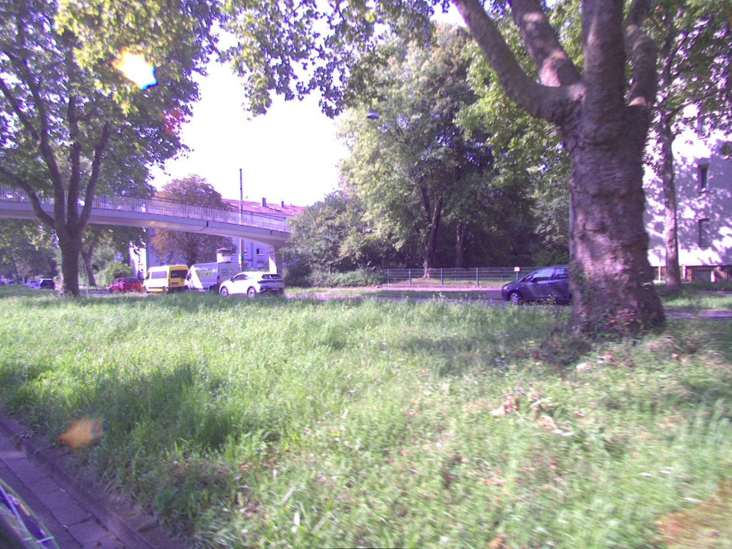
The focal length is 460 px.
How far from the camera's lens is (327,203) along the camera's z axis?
37.4 metres

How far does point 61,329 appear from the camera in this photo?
8.38 meters

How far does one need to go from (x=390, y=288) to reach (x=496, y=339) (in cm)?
2562

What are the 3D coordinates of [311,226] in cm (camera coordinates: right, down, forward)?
(-455, -389, 3829)

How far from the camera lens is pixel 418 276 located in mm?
37024

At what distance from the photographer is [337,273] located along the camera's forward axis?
3639cm

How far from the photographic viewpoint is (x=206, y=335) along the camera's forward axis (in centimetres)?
750

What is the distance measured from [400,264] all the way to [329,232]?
7587mm

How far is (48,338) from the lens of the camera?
7.47m

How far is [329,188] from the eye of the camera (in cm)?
4364

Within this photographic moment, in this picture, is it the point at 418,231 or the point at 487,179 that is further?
the point at 418,231

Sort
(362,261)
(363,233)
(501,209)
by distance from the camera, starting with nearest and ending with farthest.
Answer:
(501,209)
(362,261)
(363,233)

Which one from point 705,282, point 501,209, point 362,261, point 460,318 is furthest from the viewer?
point 362,261

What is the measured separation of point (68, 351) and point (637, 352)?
7.78 metres

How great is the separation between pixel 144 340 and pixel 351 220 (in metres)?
28.0

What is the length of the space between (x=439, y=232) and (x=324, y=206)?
9.88m

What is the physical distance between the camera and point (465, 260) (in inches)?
1409

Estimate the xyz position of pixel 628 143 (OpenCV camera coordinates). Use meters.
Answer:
(2.69, -1.30, 4.65)

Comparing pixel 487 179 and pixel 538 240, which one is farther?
pixel 538 240

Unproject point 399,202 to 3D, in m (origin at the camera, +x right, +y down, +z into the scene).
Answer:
(2.50, -5.24, 34.01)

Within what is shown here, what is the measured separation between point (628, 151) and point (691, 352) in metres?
2.02

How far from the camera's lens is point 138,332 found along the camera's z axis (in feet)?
25.8
